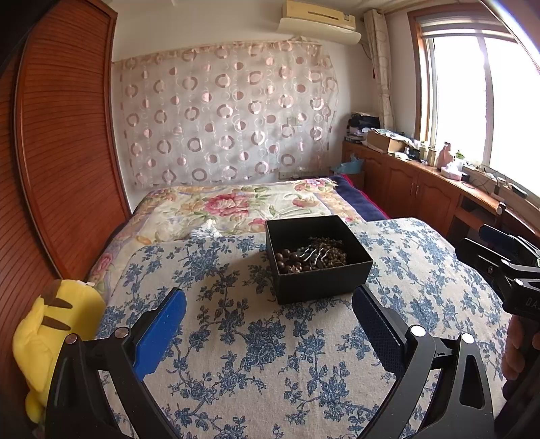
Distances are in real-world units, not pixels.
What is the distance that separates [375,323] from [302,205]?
1136 mm

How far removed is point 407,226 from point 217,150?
193.1 centimetres

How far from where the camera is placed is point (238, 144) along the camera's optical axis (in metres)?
1.98

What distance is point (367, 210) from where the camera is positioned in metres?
1.13

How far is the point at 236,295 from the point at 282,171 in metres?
2.07

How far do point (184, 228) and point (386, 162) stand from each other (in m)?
1.66

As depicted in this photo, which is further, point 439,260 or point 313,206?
point 313,206

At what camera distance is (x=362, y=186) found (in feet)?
6.26

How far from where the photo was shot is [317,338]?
0.22 m

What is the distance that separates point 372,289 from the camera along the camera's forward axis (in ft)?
0.91

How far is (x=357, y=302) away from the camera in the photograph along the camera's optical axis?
0.324 feet

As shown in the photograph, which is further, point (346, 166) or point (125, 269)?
point (346, 166)

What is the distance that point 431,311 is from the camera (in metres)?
0.22

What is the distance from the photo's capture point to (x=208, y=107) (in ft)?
5.62

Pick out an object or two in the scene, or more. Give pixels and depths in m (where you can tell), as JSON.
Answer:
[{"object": "pink-flowered quilt", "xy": [243, 206], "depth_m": 1.191}, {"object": "yellow plush toy", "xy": [51, 334]}, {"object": "wooden wardrobe", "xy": [61, 142]}, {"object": "blue-flowered bedspread", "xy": [257, 351], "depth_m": 0.207}, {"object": "black open box", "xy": [324, 284], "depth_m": 0.252}]

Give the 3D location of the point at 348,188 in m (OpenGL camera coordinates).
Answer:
(0.550, 0.289, -1.369)

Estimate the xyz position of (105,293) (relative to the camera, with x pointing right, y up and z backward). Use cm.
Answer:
(-54.3, -21.1, -50.5)

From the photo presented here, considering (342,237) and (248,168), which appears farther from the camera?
(248,168)
